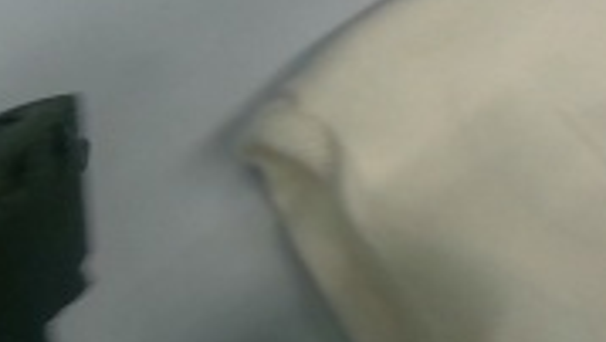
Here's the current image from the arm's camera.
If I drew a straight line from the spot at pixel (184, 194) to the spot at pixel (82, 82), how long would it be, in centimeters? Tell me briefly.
Going straight from the spot at pixel (184, 194) to the spot at pixel (82, 82) covers 3.1 centimeters.
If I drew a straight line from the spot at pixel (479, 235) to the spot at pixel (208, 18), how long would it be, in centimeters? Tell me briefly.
Going straight from the spot at pixel (479, 235) to the spot at pixel (208, 18) covers 6.9 centimeters.
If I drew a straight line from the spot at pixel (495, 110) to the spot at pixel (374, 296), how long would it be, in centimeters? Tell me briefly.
Going straight from the spot at pixel (495, 110) to the spot at pixel (374, 296) covers 4.6 centimeters.
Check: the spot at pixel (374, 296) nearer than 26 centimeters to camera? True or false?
true
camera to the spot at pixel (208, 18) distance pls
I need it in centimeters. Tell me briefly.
The z-distance from the camera to the spot at pixel (208, 18) is 15.0 centimeters.
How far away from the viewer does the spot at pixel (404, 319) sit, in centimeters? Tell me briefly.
The z-distance from the camera to the spot at pixel (404, 319) is 13.4 centimeters.
